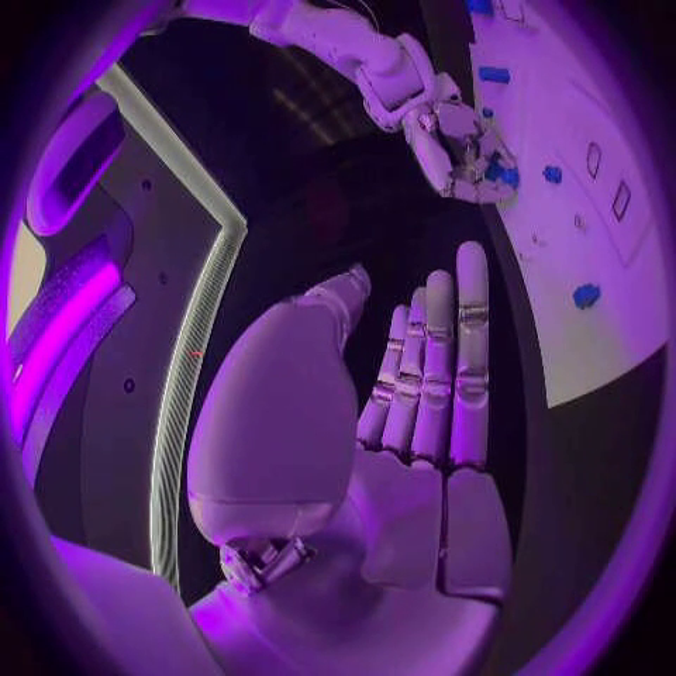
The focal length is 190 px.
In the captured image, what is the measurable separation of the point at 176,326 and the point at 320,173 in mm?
1261

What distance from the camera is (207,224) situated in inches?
46.48

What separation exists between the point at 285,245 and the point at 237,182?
0.824 metres

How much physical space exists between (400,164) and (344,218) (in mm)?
394

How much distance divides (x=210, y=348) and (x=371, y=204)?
1.215 metres

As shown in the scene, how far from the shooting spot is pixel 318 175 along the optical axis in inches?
44.18

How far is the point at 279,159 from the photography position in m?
1.077

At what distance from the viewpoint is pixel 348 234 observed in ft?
2.675

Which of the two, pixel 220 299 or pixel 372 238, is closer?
pixel 372 238

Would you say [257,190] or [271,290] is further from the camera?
[257,190]

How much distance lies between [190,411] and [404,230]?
57.98 inches

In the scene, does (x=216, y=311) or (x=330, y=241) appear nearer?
(x=330, y=241)

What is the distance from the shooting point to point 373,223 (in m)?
0.763

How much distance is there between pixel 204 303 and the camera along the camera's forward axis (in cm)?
111.3

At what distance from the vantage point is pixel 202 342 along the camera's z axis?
1.072m

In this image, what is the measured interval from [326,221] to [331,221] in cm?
3.8

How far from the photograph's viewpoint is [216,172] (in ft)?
3.822

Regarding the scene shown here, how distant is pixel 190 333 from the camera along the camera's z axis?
1.022 metres

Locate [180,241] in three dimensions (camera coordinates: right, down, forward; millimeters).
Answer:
(-1149, -565, 999)

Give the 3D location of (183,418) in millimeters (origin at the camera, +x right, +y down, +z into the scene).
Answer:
(-1004, 402, 919)

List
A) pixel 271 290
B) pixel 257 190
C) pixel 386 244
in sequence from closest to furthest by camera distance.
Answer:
pixel 386 244
pixel 271 290
pixel 257 190

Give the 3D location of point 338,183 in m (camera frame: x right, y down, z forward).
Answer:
(-0.018, -0.743, 0.983)

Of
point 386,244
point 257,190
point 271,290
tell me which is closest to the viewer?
point 386,244
